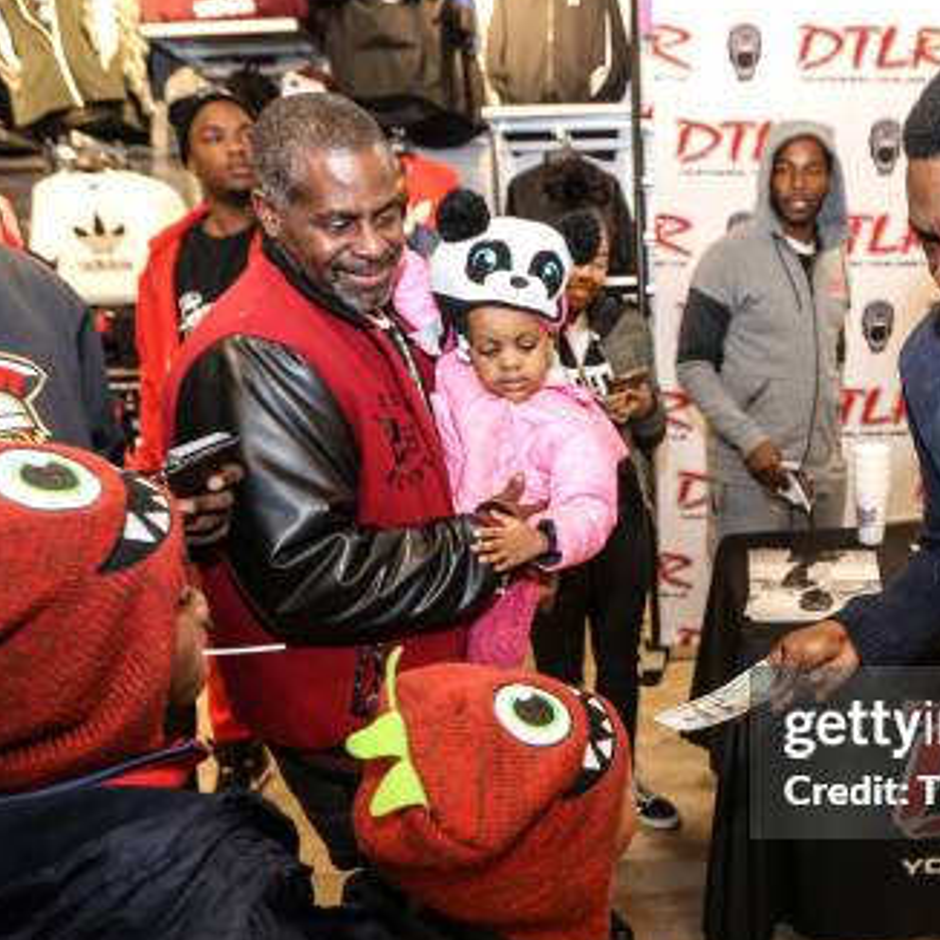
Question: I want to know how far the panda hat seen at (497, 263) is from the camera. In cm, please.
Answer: about 162 cm

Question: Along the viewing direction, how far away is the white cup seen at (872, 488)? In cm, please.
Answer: about 203 cm

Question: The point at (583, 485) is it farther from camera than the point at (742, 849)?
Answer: nope

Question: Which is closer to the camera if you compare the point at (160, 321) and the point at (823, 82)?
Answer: the point at (160, 321)

